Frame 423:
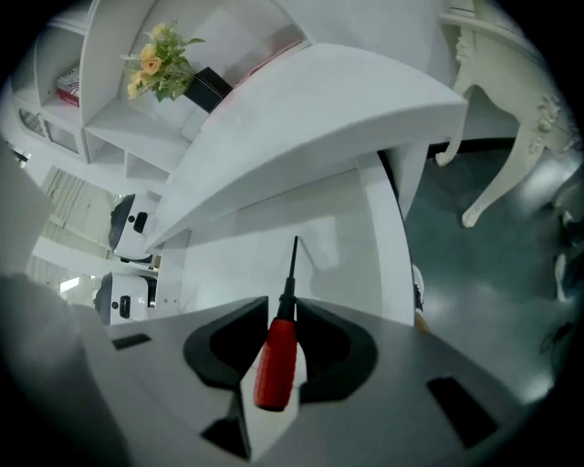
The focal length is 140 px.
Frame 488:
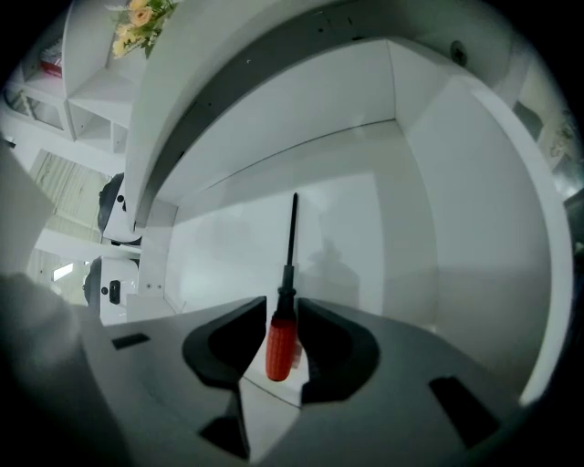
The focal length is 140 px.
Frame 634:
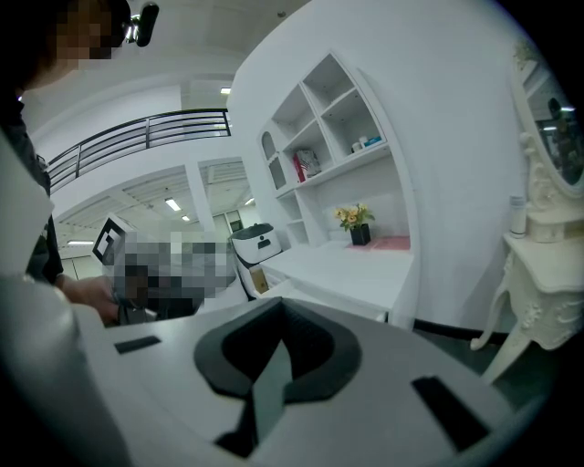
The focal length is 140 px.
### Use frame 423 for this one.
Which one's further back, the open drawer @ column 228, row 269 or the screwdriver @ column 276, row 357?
The open drawer

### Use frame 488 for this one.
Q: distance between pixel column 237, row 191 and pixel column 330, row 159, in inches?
5.3 in

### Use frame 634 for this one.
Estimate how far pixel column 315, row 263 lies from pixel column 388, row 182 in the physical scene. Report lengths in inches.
26.6 in

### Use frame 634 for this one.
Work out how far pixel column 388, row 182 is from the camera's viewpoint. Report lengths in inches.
27.5 in

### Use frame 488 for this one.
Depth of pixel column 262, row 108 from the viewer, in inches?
3.8 in

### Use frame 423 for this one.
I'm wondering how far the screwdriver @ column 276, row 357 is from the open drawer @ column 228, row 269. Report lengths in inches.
8.2 in

